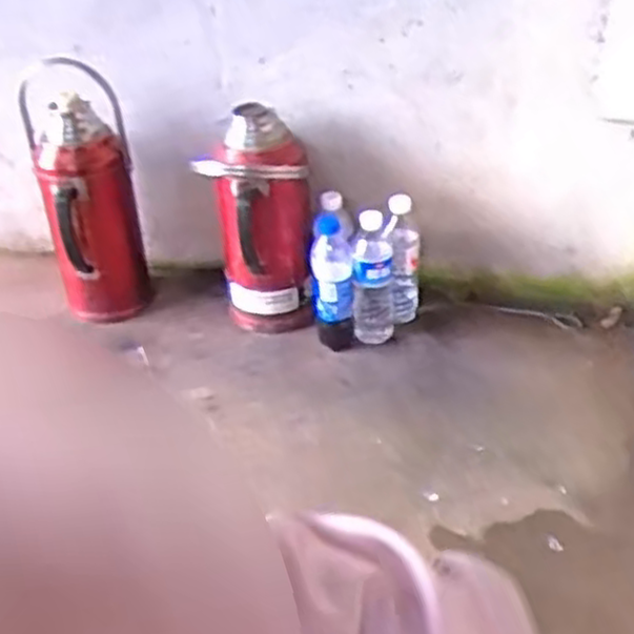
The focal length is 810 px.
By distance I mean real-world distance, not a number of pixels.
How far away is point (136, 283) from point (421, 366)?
506mm

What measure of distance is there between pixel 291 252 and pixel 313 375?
0.200 metres

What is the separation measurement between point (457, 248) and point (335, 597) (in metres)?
1.171

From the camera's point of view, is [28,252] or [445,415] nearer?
[445,415]

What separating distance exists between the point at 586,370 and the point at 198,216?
0.668m

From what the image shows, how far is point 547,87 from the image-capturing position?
1.228 metres

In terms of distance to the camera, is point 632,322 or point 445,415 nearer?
point 445,415

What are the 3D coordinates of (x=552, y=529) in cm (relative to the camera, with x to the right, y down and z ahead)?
(29.7, 26.8, 102.3)

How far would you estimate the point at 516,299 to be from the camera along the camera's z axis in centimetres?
141.2

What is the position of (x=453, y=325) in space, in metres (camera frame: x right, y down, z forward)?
(0.234, 0.014, 1.384)

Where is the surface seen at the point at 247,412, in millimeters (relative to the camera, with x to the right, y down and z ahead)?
(-107, 147, 1242)

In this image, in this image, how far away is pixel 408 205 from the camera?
130.3 cm

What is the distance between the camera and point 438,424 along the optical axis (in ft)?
3.758

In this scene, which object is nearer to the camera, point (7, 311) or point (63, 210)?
point (63, 210)

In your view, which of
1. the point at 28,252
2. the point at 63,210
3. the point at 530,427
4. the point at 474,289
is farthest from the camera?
the point at 28,252

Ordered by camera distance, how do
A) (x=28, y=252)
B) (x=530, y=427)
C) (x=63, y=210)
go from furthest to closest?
(x=28, y=252), (x=63, y=210), (x=530, y=427)

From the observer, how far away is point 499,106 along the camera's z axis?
126.0 centimetres

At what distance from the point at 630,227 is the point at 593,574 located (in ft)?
1.918

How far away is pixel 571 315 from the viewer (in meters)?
1.345

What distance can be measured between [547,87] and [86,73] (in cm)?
69.1

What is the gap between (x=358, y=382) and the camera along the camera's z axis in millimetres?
1271

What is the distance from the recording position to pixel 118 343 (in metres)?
1.426

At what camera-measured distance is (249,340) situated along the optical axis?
1361mm
